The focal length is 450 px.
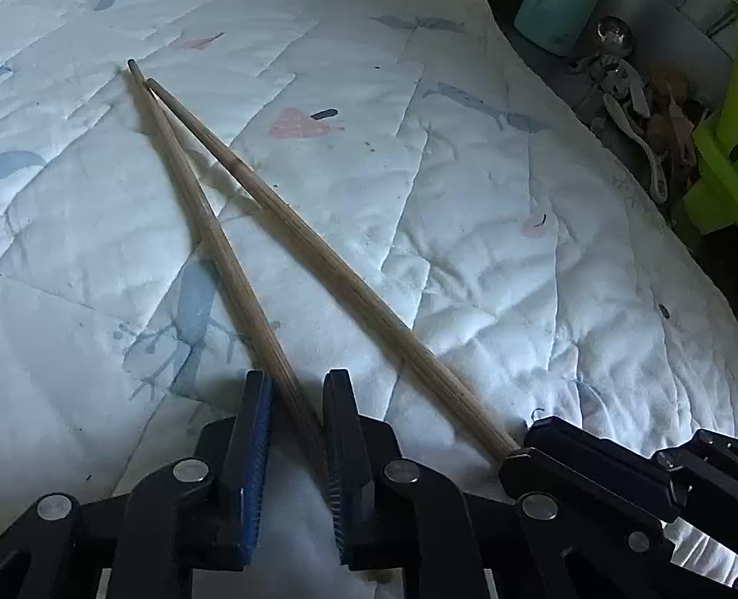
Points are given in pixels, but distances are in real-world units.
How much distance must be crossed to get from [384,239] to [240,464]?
0.354 ft

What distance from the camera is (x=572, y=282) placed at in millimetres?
195

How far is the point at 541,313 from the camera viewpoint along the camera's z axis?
0.585 ft

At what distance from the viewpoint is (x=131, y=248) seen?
0.135 meters

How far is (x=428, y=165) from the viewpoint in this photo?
7.95 inches

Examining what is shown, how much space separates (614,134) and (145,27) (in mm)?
372

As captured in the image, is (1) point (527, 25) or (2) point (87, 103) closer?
(2) point (87, 103)

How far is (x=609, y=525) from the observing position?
0.100 meters

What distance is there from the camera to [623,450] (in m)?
0.123

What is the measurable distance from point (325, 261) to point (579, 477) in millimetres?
107

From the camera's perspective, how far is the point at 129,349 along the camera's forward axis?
12.0 centimetres

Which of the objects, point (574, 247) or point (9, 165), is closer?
point (9, 165)

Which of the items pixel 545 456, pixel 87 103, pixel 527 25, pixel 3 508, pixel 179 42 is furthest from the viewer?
pixel 527 25

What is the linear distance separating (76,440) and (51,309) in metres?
0.043

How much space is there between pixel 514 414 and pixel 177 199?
0.464 feet

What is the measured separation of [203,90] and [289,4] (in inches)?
5.07

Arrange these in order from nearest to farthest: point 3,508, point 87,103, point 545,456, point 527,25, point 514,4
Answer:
point 3,508 → point 545,456 → point 87,103 → point 527,25 → point 514,4

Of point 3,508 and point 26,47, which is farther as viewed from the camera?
point 26,47

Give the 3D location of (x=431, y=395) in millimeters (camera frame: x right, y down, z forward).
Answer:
(20, 30, 142)

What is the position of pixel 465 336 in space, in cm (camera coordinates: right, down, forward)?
(3.4, 1.3, 15.8)

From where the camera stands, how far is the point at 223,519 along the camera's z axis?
0.071 m

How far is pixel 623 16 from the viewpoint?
0.477m

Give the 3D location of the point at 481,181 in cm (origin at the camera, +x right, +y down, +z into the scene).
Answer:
(5.5, -5.5, 20.9)
